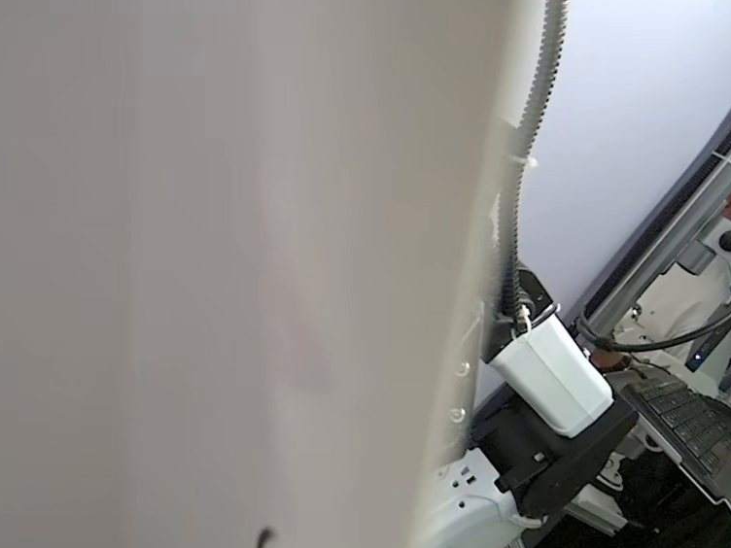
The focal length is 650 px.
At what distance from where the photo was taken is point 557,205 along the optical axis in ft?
2.647

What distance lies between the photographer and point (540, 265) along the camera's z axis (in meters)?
0.833

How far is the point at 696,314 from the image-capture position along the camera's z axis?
852 mm

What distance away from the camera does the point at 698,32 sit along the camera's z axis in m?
0.764

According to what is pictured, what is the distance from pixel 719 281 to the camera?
83.9 centimetres

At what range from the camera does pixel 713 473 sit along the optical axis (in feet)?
2.528

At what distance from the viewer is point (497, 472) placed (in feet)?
1.925

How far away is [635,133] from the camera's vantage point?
31.18 inches

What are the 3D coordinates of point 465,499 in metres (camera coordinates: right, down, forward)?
(0.086, 0.191, 0.590)

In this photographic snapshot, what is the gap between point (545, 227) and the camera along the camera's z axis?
0.815 metres
